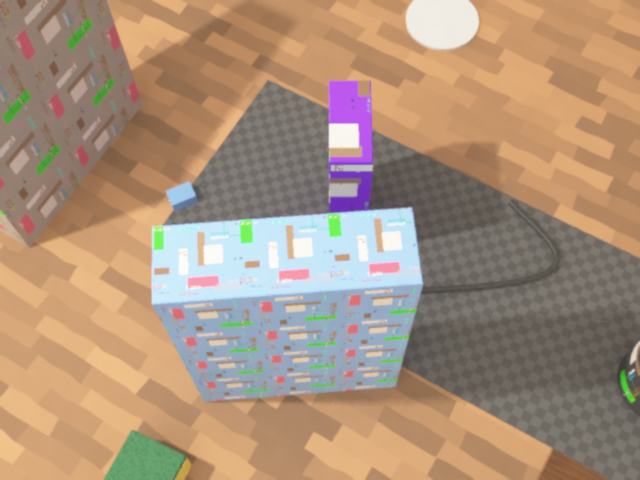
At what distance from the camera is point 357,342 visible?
68.7cm

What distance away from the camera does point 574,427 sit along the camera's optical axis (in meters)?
0.804

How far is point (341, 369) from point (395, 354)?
56 millimetres

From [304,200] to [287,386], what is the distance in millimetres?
214

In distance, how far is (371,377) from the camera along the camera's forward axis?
30.88 inches

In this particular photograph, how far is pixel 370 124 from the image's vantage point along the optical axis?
733mm

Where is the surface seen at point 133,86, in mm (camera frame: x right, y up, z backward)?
(-202, 167, -924)

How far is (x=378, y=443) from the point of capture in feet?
2.624

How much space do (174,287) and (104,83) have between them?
14.46 inches

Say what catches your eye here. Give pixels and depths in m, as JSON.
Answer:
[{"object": "block", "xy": [181, 196], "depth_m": 0.895}]

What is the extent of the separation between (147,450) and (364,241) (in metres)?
0.310

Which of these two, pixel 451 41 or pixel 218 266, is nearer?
pixel 218 266

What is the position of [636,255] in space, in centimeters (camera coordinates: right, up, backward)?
(32.6, -1.6, -87.8)

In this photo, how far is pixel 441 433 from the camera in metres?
0.803

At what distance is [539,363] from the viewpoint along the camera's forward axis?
32.68 inches

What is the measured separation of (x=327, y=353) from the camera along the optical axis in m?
0.707

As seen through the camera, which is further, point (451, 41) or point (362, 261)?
point (451, 41)

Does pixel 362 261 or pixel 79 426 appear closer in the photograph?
pixel 362 261
